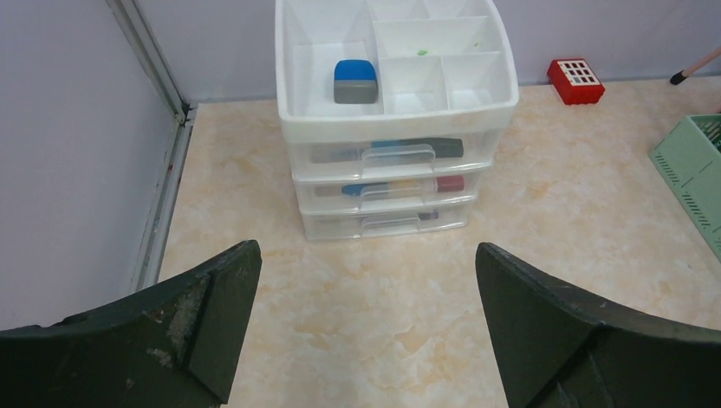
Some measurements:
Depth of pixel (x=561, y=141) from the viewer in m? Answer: 0.645 meters
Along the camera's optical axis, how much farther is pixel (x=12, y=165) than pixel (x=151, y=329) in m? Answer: 0.293 meters
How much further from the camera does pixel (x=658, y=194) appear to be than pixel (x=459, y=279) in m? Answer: 0.079 meters
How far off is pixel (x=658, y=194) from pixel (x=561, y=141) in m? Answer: 0.165 meters
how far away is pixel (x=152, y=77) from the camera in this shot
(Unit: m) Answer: 0.648 meters
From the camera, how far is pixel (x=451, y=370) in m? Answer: 0.435 meters
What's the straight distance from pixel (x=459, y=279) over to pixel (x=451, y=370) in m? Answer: 0.117 meters
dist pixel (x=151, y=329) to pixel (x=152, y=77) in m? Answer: 0.699 meters
